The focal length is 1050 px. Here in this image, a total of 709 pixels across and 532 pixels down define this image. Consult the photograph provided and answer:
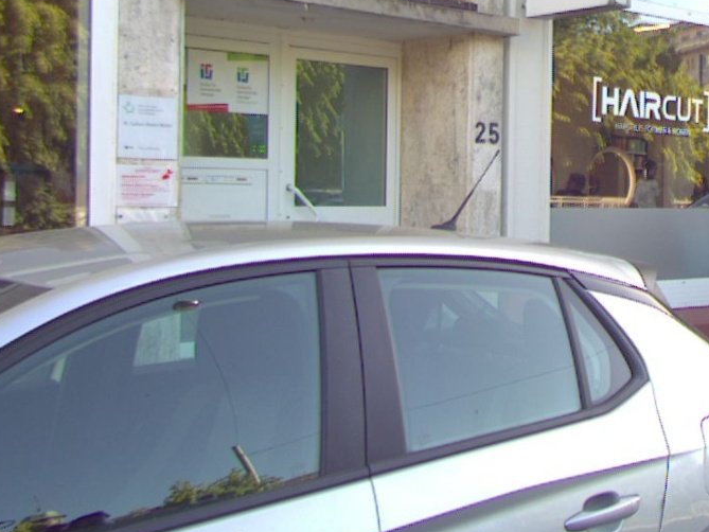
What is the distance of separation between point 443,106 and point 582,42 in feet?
25.7

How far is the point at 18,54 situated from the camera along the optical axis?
8.15 meters

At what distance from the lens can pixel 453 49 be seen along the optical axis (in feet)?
25.4

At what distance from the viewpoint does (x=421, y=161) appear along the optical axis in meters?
8.14

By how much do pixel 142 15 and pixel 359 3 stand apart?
1357mm

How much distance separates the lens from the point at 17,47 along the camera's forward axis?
8167mm

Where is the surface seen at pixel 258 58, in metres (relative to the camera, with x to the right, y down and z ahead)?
(-0.67, -1.43, 7.66)

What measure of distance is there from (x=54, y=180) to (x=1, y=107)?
1.45 metres

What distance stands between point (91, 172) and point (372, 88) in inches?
117

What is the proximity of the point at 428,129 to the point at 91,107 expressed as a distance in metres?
2.74

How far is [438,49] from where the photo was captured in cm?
789

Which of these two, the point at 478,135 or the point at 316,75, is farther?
the point at 316,75

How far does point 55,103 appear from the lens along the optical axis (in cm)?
736

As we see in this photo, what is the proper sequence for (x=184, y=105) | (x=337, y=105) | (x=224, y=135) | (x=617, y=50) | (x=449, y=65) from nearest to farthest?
(x=184, y=105), (x=449, y=65), (x=337, y=105), (x=224, y=135), (x=617, y=50)

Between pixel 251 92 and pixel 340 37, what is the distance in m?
0.84

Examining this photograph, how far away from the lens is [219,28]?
24.6 feet

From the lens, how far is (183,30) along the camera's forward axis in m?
6.43

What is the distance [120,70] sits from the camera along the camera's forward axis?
6.29 metres

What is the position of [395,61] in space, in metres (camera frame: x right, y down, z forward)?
(0.33, -1.55, 8.26)

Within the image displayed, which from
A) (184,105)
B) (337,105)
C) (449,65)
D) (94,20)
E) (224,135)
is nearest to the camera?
(94,20)

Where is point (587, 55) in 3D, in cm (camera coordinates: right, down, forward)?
(341, -297, 1501)

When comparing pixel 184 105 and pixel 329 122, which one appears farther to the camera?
pixel 329 122

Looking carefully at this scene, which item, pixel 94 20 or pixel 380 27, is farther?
pixel 380 27
